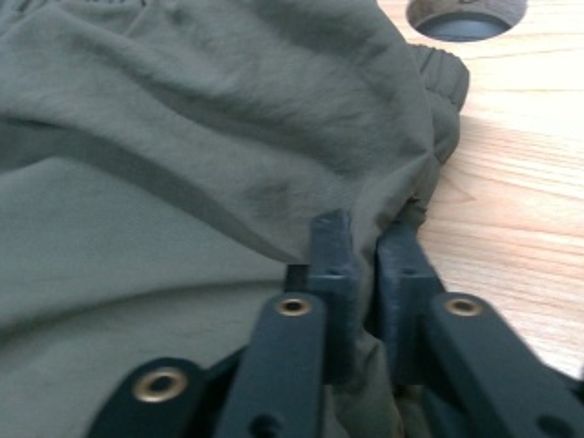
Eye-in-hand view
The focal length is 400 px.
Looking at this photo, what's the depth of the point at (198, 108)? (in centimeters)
12.3
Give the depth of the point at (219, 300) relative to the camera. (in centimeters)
9.5
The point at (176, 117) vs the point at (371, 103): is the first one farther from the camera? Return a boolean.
true
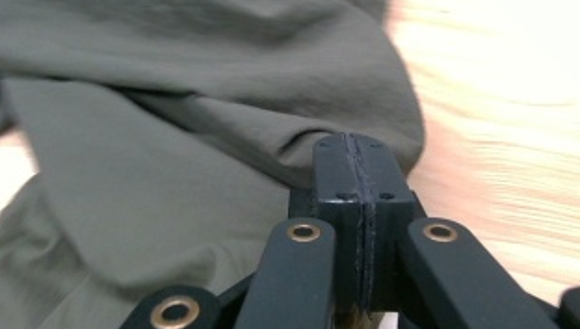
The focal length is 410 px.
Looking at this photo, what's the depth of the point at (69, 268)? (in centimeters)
16.8
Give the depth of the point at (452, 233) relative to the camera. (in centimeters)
7.2
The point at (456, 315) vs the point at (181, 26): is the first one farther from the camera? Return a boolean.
false
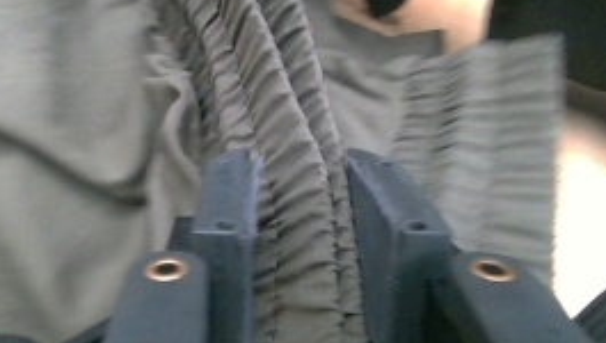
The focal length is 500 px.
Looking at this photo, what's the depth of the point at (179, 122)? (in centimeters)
16.7
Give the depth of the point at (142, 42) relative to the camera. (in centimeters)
20.1
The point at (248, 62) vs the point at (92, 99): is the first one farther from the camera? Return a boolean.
false
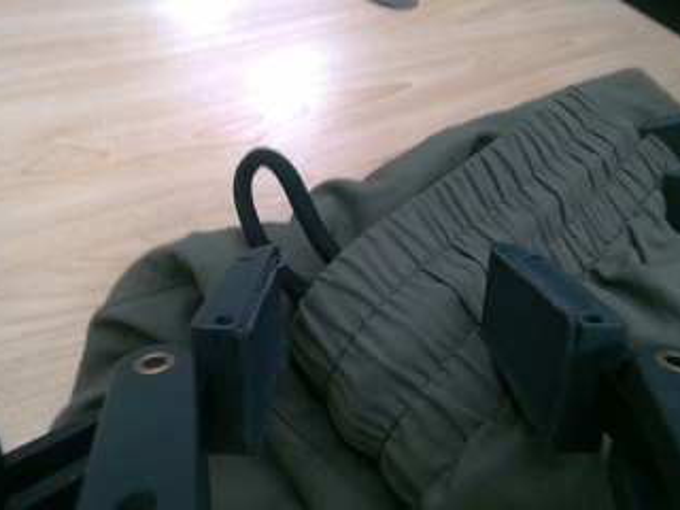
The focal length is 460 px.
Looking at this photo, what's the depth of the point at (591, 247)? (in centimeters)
14.4
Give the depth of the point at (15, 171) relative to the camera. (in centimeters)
18.1
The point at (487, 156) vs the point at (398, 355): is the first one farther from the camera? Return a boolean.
true
